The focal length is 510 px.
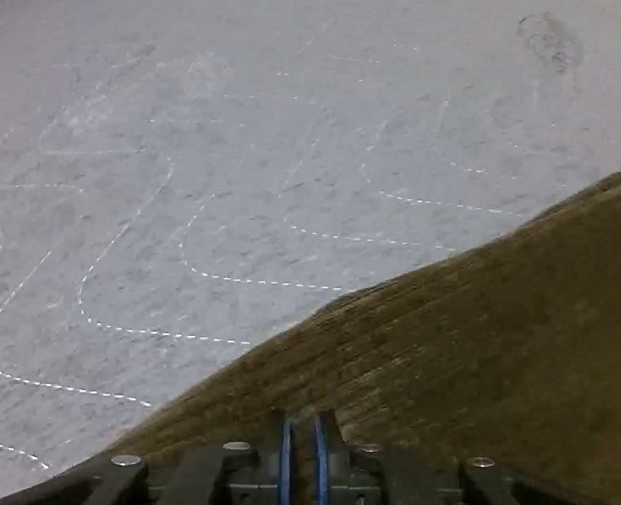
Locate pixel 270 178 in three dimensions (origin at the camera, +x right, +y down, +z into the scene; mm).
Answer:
(-23, -43, 295)

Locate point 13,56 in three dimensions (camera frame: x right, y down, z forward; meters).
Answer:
(-0.294, -0.204, 0.420)

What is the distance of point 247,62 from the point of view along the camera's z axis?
389 mm

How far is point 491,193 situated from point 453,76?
0.463ft

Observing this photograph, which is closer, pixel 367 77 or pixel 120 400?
pixel 120 400

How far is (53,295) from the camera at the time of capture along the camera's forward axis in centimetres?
23.6

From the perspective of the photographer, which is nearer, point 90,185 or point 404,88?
point 90,185

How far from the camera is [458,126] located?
13.30 inches

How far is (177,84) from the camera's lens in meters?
0.37

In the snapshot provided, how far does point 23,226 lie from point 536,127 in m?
0.35

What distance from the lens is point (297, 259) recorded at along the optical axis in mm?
256

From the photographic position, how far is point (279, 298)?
0.789ft

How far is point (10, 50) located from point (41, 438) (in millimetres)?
430

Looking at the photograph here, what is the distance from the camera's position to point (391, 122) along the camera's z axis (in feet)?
1.11

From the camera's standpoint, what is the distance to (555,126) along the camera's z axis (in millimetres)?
349

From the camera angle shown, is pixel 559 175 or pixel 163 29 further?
pixel 163 29

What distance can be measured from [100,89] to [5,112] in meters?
0.09
